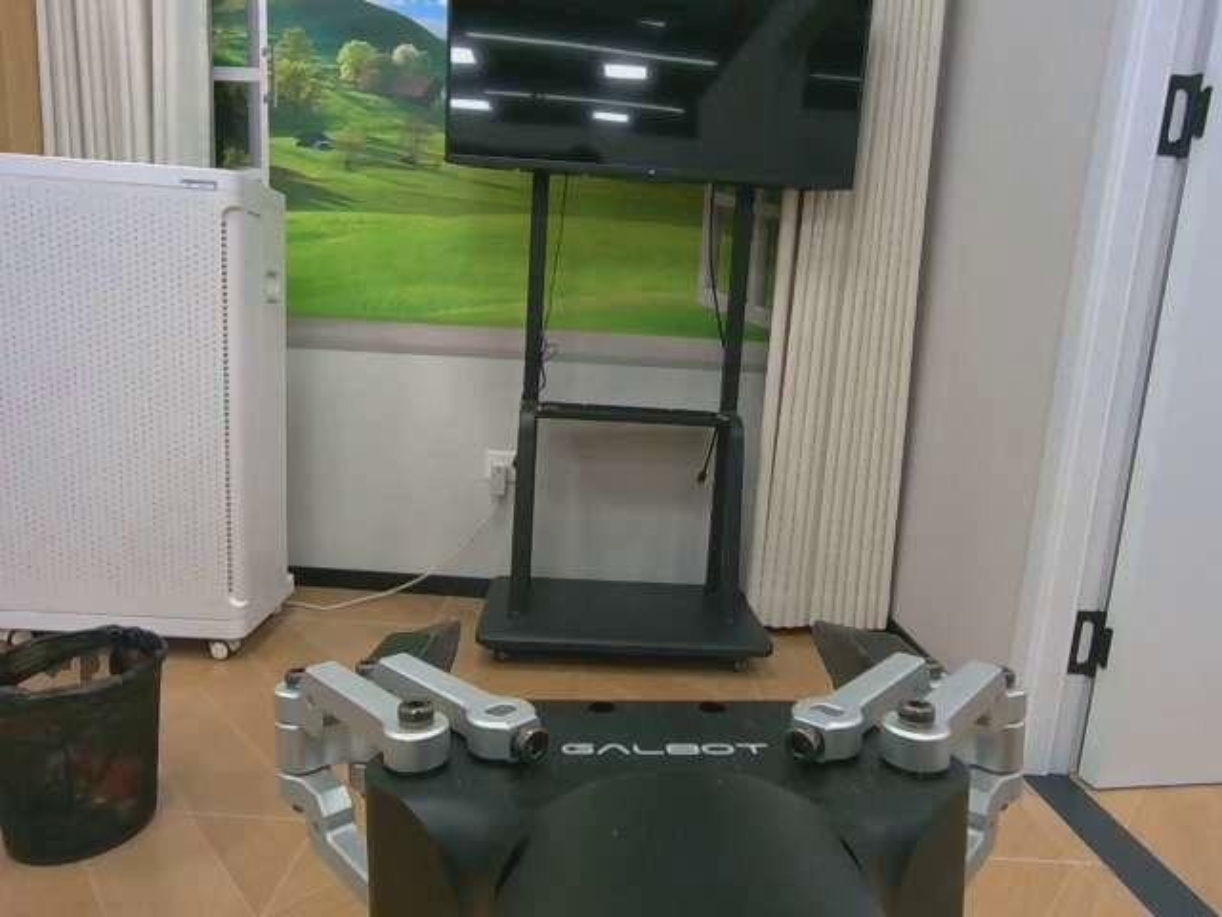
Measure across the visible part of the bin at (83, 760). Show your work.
True size ≈ 32.6 cm
Edges: (83, 631), (83, 858)
Size in pixels = 858 - 631 = 227 px
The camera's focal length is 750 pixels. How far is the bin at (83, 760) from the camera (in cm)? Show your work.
Depth = focal length · true size / size in pixels = 750 · 32.6 / 227 = 107.7 cm
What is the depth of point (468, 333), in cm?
202.8
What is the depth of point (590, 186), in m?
1.938
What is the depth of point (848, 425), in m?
1.925
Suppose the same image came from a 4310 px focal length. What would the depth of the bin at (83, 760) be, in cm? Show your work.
Depth = focal length · true size / size in pixels = 4310 · 32.6 / 227 = 619.0 cm
